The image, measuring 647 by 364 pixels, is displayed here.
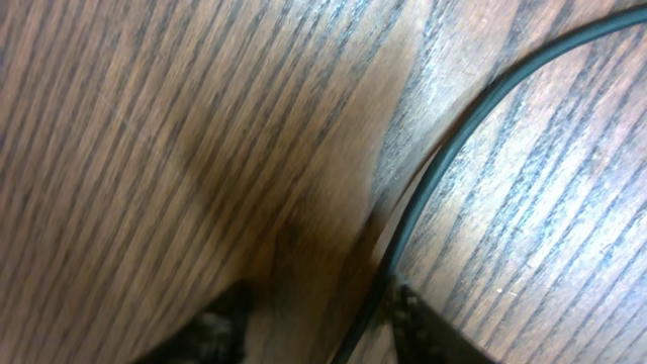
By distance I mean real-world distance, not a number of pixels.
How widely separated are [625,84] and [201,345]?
11.2cm

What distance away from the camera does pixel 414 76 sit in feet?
0.261

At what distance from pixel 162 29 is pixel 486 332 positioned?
122mm

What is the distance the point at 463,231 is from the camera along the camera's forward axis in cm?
9.0

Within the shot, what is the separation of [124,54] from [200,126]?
2.5cm

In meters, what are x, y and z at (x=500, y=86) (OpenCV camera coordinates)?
(0.043, -0.023, 0.079)

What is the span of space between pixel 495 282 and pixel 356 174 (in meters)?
0.052

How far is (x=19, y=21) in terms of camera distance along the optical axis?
78 mm

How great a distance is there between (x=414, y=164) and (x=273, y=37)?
0.047 metres

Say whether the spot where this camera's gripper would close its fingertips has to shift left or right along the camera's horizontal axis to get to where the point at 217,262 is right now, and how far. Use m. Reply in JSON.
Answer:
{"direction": "left", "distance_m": 0.030}

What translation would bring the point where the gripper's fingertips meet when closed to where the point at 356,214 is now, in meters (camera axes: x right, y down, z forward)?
(0.010, -0.025, -0.006)

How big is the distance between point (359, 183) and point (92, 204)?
74 millimetres

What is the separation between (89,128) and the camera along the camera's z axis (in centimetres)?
8.4

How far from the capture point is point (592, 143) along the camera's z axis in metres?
0.083

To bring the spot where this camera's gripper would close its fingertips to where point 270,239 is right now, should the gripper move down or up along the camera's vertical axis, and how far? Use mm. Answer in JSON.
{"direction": "up", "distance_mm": 18}

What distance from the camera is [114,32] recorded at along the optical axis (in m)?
0.078

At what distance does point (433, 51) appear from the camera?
0.256ft

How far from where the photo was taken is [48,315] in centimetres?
10.0

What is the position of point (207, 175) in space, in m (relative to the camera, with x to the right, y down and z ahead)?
(-0.031, -0.002, 0.087)

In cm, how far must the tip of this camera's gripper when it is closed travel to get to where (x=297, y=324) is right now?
1.2

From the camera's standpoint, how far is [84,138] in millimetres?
85

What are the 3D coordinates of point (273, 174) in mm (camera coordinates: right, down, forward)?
(-13, -2, 87)
